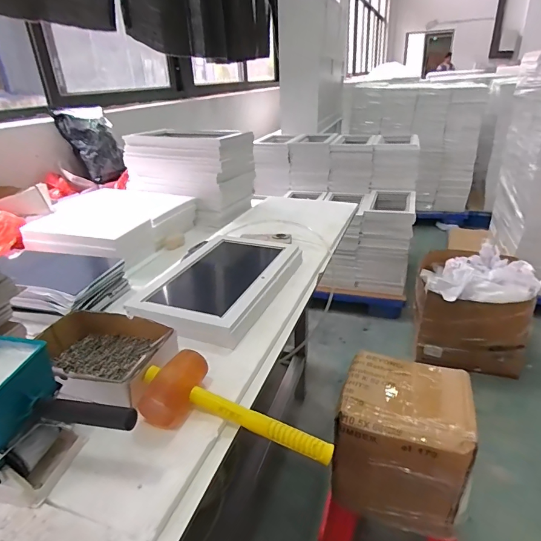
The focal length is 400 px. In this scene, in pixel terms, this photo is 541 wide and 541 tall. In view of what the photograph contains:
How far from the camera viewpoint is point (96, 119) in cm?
173.7

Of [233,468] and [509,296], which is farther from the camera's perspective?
[509,296]

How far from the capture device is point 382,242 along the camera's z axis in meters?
2.182

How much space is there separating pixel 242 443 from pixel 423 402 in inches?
23.99

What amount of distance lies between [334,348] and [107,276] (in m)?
1.441

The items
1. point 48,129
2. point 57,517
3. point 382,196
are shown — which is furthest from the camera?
point 382,196

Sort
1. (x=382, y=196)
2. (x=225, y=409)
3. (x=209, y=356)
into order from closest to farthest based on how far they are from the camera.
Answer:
1. (x=225, y=409)
2. (x=209, y=356)
3. (x=382, y=196)

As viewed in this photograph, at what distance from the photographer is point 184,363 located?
0.650m

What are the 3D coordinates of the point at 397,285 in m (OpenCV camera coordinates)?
(0.718, 0.084, 2.234)

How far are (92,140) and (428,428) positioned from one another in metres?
1.600

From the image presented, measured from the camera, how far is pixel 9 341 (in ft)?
1.775

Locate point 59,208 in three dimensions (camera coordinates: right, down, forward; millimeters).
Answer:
(-706, -207, 1322)

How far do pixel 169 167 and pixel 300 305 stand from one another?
0.885m

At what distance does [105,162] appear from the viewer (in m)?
1.674

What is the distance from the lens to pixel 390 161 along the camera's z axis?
2373 millimetres

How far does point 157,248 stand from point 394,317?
60.91 inches

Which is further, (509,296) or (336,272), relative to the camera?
(336,272)

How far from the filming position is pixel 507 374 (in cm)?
179.5

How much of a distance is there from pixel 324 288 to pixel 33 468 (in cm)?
181.5

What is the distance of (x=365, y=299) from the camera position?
2.284 metres

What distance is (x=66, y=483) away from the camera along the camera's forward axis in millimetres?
527

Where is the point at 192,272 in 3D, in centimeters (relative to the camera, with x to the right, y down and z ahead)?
(-42.2, 1.1, 213.6)

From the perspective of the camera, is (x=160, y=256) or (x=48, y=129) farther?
(x=48, y=129)
